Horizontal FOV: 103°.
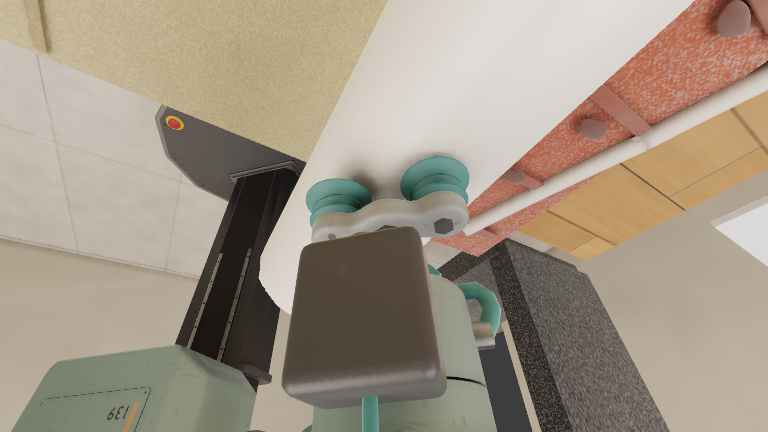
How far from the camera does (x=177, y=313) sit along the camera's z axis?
194.3 cm

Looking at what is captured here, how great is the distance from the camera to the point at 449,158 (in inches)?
5.37

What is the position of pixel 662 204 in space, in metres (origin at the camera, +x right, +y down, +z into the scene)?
(0.509, -0.021, 0.567)

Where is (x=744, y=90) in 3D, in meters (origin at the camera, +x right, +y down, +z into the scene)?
(0.429, -0.149, 0.369)

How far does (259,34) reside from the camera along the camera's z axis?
316 millimetres

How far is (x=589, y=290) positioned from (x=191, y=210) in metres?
1.839

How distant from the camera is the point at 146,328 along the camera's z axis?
1.818m

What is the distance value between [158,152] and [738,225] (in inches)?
71.22

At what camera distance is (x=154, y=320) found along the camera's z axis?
186.0 cm

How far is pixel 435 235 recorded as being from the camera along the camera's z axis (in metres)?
0.138

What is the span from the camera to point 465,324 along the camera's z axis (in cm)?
9.4

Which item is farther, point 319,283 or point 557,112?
point 557,112

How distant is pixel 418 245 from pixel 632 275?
2.000m

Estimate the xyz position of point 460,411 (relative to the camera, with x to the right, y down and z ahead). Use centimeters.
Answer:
(1.8, 4.6, 7.4)

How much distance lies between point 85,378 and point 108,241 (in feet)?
5.536

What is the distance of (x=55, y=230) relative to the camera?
1.677 m

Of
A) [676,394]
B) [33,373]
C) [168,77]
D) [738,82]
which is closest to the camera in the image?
[168,77]

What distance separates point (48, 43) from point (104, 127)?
1194 millimetres

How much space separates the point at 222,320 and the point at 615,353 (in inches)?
45.63

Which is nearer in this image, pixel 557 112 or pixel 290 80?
pixel 557 112

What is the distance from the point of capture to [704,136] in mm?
452

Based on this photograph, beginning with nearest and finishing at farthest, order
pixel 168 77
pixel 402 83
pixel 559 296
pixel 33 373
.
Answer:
pixel 402 83, pixel 168 77, pixel 559 296, pixel 33 373

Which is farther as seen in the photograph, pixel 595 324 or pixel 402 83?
pixel 595 324
